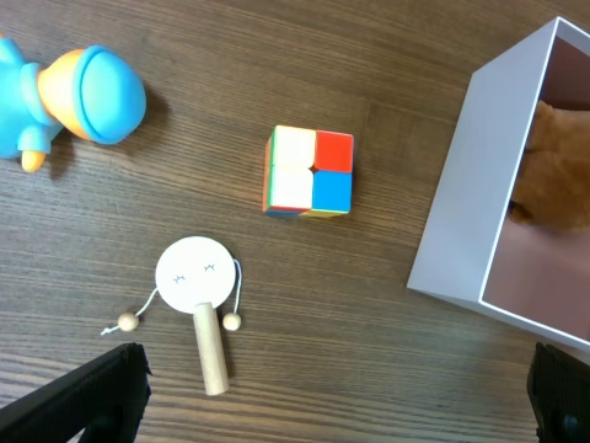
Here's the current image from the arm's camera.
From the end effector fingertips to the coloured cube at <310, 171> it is 16 centimetres.
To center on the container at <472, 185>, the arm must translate right.
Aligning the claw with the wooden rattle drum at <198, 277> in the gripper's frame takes 9 centimetres left and 8 centimetres down.
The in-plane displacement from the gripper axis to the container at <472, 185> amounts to 9 centimetres right and 3 centimetres down.
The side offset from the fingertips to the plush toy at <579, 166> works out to 17 centimetres right.
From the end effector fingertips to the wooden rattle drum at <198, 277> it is 19 centimetres.
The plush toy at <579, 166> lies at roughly 28 centimetres from the camera.
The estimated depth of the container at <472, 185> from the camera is 28 centimetres.
